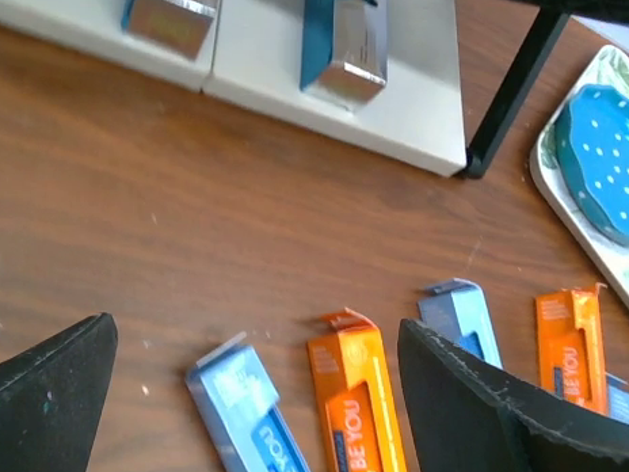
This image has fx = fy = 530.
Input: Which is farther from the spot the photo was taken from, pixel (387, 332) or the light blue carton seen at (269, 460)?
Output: pixel (387, 332)
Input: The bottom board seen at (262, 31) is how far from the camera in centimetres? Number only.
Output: 37.8
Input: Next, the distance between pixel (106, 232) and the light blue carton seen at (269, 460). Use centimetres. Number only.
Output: 16.3
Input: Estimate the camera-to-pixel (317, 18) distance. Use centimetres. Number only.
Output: 38.3
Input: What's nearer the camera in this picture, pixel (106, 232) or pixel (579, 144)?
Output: pixel (106, 232)
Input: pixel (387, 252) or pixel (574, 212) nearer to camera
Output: pixel (387, 252)
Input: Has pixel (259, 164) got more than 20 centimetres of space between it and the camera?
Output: yes
